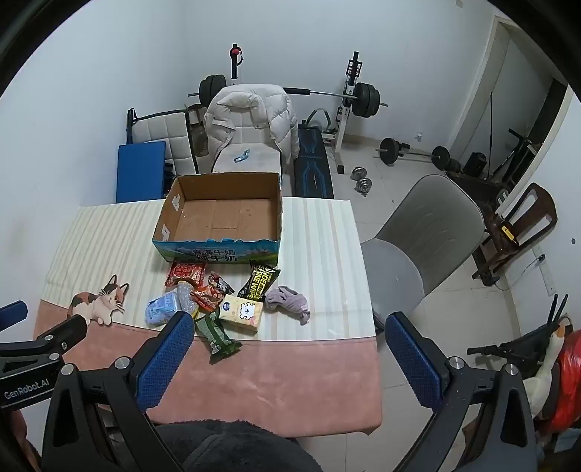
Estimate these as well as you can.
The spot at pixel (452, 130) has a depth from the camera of 197.8 cm.
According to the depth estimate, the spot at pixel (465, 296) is 157.0 cm from the camera.
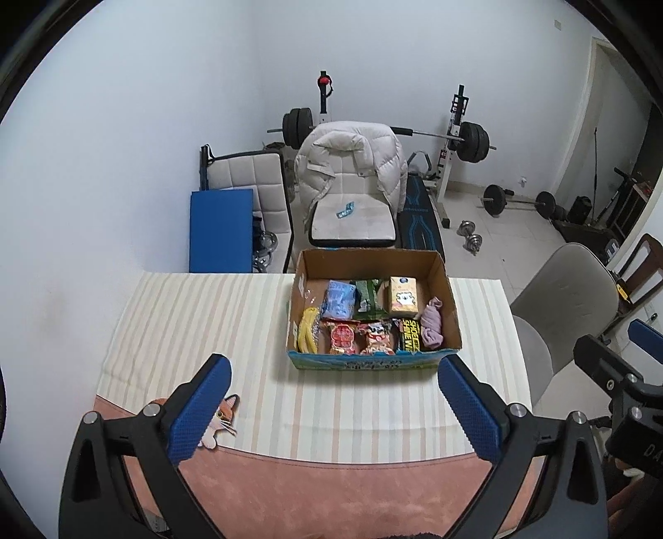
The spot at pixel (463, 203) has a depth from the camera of 199.6 cm.
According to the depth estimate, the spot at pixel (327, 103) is 149.5 cm from the camera.
